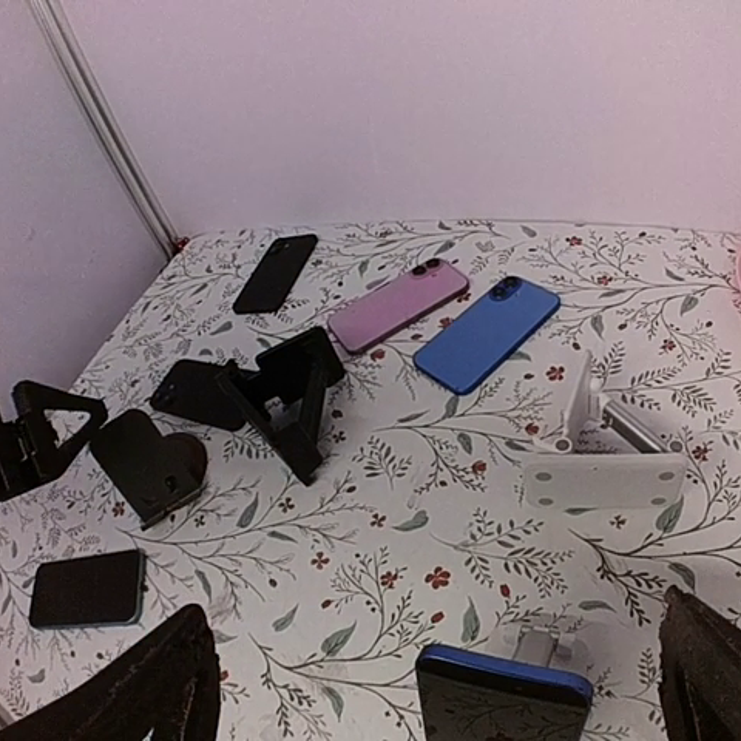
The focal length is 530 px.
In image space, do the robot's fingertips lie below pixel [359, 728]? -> No
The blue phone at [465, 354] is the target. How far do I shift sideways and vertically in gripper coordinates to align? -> 32 mm to the right and 104 mm down
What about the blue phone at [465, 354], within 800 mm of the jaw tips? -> Yes
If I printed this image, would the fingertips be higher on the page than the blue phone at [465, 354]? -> No
